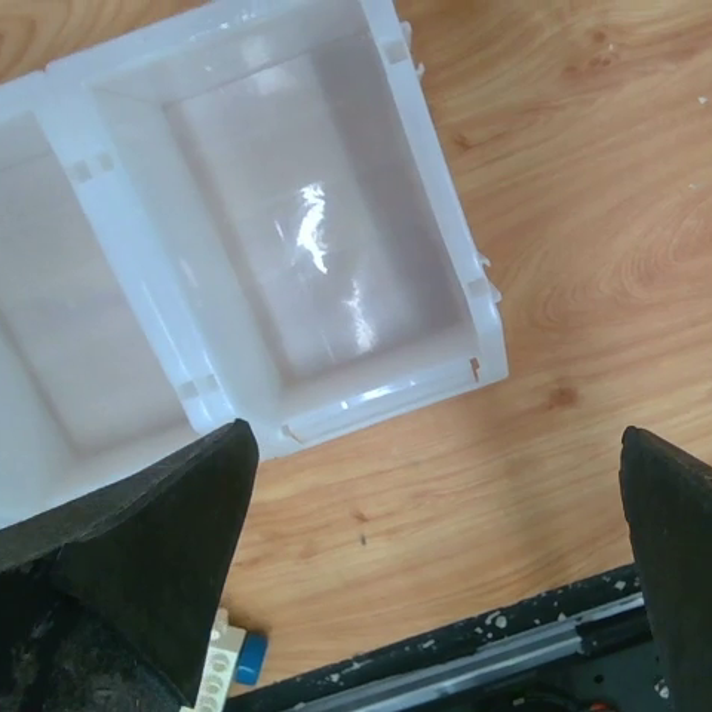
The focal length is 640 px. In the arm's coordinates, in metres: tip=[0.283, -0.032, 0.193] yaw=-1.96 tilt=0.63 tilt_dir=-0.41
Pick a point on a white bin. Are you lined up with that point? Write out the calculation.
White bin: at (143, 252)
Spot straight below the gripper: (430, 303)
Offset right in the image ≈ -0.107 m
Offset up in the image ≈ 0.033 m
Image right, in the arm's axes = (cos(yaw), sin(yaw)) = (cos(-1.96), sin(-1.96)) = (-0.379, -0.925)
Image up, in the arm's axes = (-sin(yaw), cos(yaw)) = (0.925, -0.379)
Move = offset right · image right + offset up · image up = -0.107 · (-0.379, -0.925) + 0.033 · (0.925, -0.379) = (0.071, 0.086) m
Goal = tip + move = (0.283, -0.032) + (0.071, 0.086) = (0.354, 0.054) m
Distance to move = √(0.071² + 0.086²) = 0.112 m
Lined up (within 0.02 m)? 0.112 ≥ 0.02, so no
